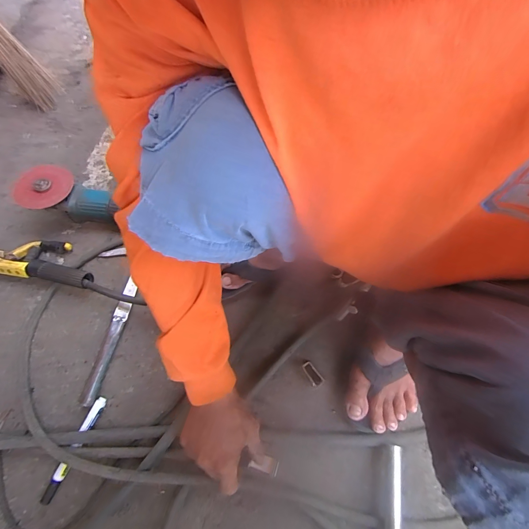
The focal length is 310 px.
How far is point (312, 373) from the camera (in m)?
0.480
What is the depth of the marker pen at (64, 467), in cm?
45.1
